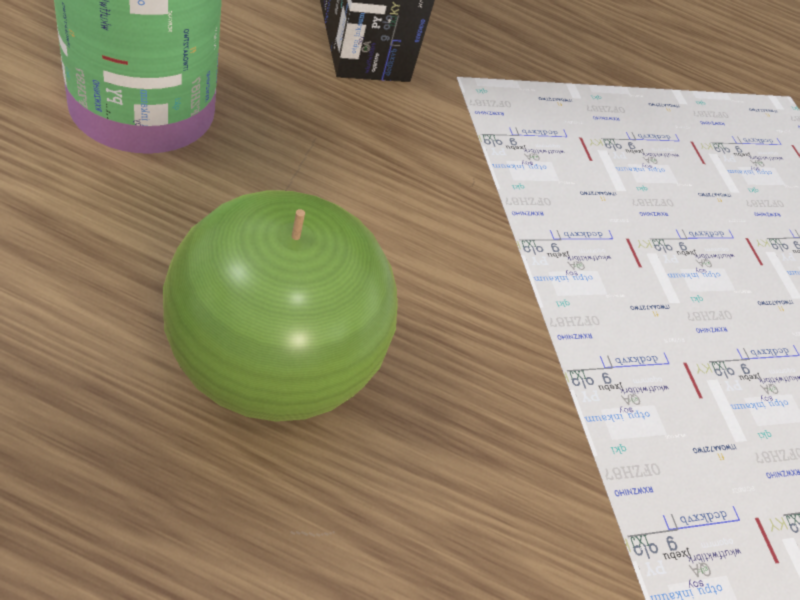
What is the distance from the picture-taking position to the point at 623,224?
365 millimetres

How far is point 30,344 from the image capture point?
26.2 cm

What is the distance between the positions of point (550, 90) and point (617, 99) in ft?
0.127

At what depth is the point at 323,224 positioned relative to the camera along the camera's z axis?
234 millimetres

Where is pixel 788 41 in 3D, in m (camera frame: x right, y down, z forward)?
(0.247, -0.165, 0.505)

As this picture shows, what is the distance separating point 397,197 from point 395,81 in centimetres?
7.8

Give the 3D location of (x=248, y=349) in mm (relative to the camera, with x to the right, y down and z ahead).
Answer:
(-42, 14, 219)

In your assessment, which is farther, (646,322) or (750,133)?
(750,133)

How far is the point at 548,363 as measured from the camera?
308 millimetres

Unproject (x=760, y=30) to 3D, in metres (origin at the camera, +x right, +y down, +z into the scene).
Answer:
(0.230, -0.172, 0.505)

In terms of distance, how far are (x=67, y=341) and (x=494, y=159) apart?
204 mm

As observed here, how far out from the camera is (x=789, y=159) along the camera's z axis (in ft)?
1.401

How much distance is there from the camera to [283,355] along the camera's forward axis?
0.220 m

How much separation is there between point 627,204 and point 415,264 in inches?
4.64

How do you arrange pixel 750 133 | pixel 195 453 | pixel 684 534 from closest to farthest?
pixel 195 453 → pixel 684 534 → pixel 750 133

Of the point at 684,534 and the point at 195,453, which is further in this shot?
the point at 684,534

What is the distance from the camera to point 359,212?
1.088 feet

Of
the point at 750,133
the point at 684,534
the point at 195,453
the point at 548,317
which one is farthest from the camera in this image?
the point at 750,133

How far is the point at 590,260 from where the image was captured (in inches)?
13.63

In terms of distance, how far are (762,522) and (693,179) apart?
0.589ft

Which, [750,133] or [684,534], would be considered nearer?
[684,534]

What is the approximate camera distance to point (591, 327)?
32.3 centimetres

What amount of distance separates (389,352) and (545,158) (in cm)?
14.3
